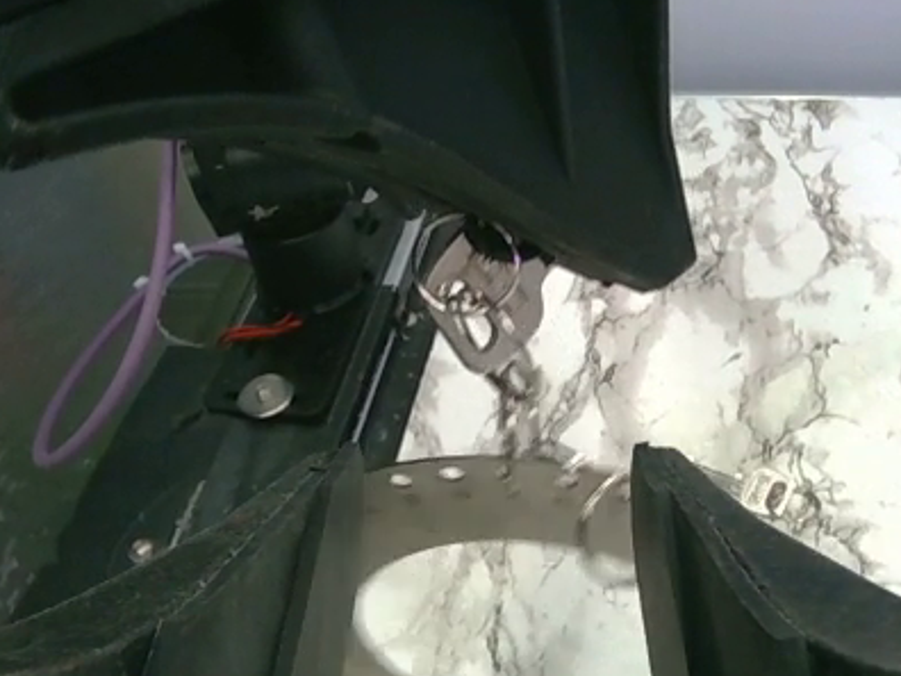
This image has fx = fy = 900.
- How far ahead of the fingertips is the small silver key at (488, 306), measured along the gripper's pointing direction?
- 1 inch
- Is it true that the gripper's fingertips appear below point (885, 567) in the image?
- no
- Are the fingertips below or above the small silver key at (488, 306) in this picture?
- below
